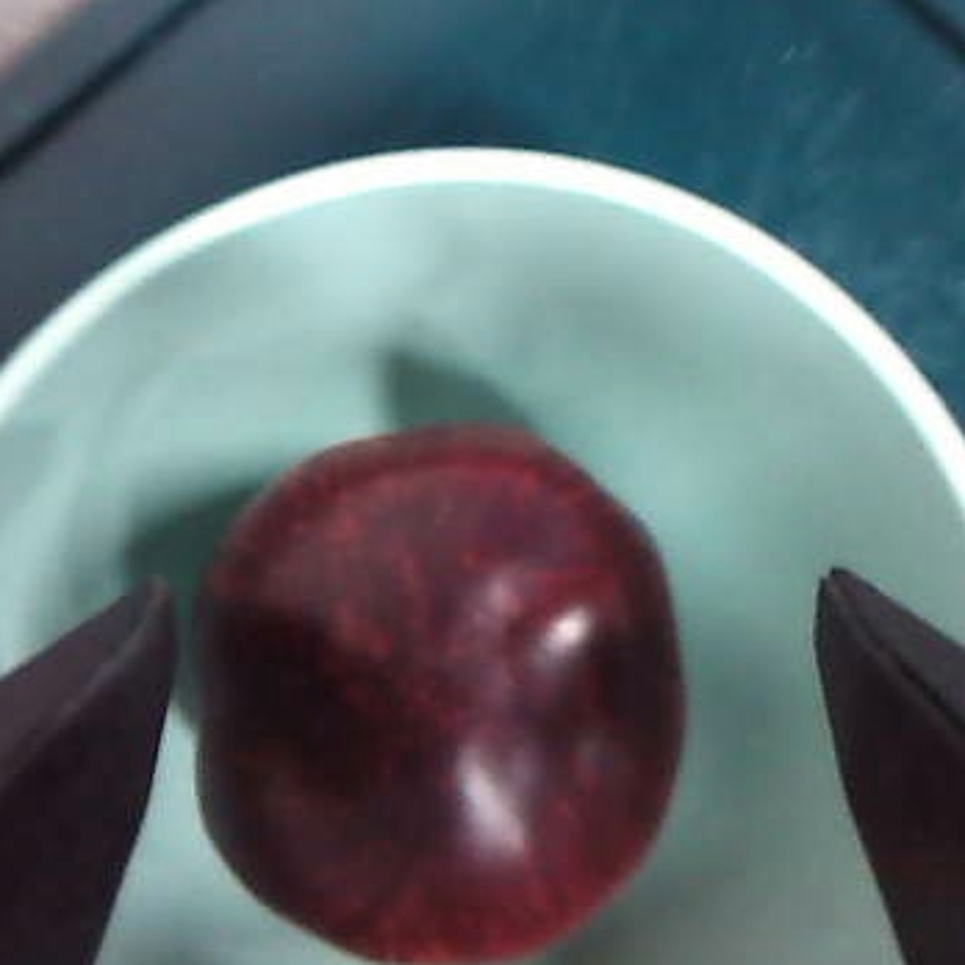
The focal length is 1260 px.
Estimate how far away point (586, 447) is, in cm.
19.0
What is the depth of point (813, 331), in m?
0.149
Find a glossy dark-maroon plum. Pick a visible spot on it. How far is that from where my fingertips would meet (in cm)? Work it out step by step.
Where the fingertips would meet: at (511, 611), depth ~ 12.3 cm
Glossy dark-maroon plum: at (439, 686), depth ~ 12.9 cm
Forward = object depth - fingertip depth = 12.9 - 12.3 = 0.6 cm
Right of the fingertips ~ -0.7 cm
Down from the fingertips ~ 0.9 cm
Distance = sqrt(forward**2 + right**2 + down**2) = sqrt(0.6**2 + (-0.7)**2 + 0.9**2) = 1.3 cm
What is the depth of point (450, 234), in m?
0.158
